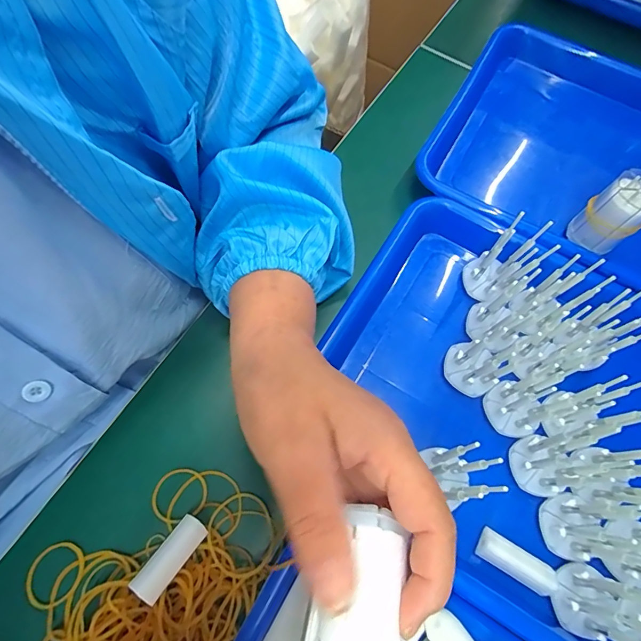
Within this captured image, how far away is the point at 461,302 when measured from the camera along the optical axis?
0.332 meters

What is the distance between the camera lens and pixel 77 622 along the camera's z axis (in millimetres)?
224

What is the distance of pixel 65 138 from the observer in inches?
5.85

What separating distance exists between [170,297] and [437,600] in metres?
0.215

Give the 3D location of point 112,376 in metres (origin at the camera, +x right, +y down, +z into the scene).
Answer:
(-0.122, 0.033, 0.243)

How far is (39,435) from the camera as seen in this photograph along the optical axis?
226mm

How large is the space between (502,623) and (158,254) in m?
0.276

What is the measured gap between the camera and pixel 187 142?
0.220m

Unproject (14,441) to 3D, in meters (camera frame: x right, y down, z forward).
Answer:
(-0.157, 0.062, 0.214)

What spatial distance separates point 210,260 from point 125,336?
6.9 cm

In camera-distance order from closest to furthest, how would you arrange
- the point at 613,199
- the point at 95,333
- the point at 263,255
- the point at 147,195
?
the point at 147,195
the point at 95,333
the point at 263,255
the point at 613,199

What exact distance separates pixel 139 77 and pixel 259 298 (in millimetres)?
114

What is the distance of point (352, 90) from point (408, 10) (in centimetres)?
24.0

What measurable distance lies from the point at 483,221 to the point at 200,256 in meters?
0.220

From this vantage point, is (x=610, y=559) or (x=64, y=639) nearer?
(x=64, y=639)

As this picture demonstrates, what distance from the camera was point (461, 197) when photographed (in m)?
0.338

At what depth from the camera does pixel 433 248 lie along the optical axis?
1.139 feet

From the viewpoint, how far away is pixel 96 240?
0.202 m

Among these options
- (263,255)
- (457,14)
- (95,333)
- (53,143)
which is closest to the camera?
(53,143)

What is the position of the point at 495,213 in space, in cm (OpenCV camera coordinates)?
(14.0, -8.6, 33.4)

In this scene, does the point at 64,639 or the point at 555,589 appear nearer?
the point at 64,639

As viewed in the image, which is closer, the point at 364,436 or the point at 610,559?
the point at 364,436

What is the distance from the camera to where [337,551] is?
14.7 centimetres
